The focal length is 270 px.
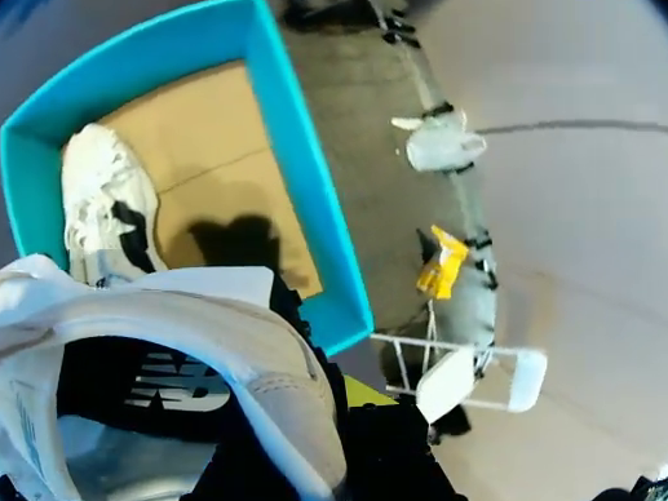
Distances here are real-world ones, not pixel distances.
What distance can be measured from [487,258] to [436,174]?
0.656 meters

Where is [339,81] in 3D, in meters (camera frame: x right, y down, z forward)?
(0.030, -0.792, 1.100)

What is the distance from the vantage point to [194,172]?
0.982 ft

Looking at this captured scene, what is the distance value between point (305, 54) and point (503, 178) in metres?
1.135

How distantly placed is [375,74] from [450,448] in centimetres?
263.4

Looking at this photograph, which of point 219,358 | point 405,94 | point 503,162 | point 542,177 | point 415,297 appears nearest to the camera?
point 219,358

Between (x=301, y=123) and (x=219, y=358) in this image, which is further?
(x=301, y=123)

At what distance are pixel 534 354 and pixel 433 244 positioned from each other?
80.2 cm

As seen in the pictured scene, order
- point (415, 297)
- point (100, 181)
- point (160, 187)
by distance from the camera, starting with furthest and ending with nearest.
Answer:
point (415, 297)
point (160, 187)
point (100, 181)

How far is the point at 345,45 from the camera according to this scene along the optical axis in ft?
3.531

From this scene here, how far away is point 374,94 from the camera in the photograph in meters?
1.175

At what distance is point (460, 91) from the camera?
1113 mm

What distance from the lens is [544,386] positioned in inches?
50.10

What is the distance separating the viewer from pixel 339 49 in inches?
42.08

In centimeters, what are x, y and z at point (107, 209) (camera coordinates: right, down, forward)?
(-21.8, -4.7, 19.6)

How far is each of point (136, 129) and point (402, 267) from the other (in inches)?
51.58

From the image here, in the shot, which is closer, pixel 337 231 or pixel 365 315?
pixel 337 231

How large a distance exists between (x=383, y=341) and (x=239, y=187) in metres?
1.308

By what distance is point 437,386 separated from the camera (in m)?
1.056

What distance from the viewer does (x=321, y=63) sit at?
1.051 m

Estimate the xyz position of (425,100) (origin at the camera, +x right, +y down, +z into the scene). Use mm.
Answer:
(508, -846, 1289)

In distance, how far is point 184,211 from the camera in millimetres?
302

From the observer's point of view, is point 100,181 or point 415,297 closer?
point 100,181
